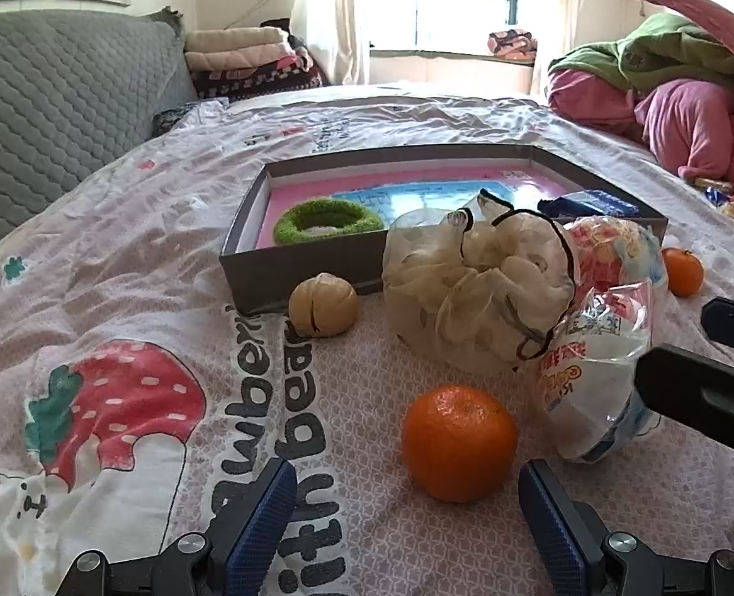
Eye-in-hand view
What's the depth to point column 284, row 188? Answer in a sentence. From the lens, point column 284, row 188 is about 0.389 m away.
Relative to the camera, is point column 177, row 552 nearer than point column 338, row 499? Yes
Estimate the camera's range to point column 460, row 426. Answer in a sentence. From where the picture was taken, point column 460, row 426 is about 0.111 m away.
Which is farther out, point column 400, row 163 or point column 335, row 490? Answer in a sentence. Looking at point column 400, row 163 and point column 335, row 490, the one further back is point column 400, row 163.
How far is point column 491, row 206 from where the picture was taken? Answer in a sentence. The distance between the camera and point column 491, row 206 comes out to 0.165 m.
